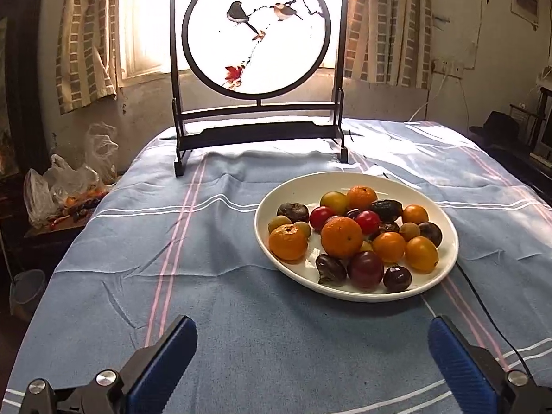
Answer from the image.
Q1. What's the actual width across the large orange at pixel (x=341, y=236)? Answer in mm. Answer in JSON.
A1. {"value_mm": 45}

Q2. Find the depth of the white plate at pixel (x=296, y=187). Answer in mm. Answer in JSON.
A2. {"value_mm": 418}

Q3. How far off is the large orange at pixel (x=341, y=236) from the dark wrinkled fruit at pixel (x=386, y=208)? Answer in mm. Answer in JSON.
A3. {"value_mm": 107}

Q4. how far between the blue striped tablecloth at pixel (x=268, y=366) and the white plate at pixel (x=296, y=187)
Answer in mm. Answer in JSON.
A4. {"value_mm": 266}

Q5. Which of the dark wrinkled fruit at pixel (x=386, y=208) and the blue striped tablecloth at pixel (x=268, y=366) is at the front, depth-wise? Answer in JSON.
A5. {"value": "blue striped tablecloth"}

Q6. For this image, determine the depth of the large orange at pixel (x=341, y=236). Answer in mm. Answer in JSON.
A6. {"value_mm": 284}

